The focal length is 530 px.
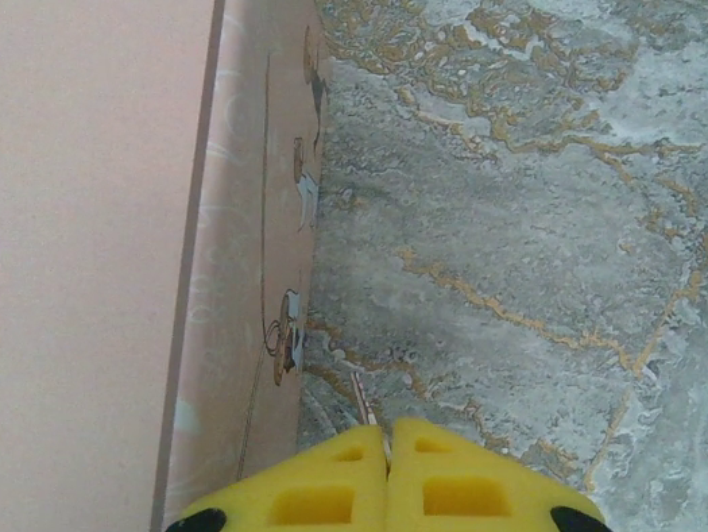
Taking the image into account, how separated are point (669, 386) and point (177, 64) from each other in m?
0.145

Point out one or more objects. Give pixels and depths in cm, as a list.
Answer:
- key (362, 403): 14.8 cm

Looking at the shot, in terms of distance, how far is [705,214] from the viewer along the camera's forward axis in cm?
14.4

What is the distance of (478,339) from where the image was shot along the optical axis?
0.483ft

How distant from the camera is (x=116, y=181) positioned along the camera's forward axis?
0.072m

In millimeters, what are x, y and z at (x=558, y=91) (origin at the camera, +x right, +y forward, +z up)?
(60, 150, 51)

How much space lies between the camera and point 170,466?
0.068 metres

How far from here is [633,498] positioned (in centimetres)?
14.0

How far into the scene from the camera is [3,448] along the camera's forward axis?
7.0 centimetres

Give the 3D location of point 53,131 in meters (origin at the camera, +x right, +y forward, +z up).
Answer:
(-0.041, 0.073, 0.018)

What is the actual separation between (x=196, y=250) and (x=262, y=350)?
0.118 feet

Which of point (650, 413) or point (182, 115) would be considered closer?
point (182, 115)

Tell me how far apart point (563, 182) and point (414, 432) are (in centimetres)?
9.4

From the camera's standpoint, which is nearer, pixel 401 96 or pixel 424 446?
pixel 424 446

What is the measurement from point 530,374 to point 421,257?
45 millimetres

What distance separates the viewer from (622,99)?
148mm

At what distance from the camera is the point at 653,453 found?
0.461 feet
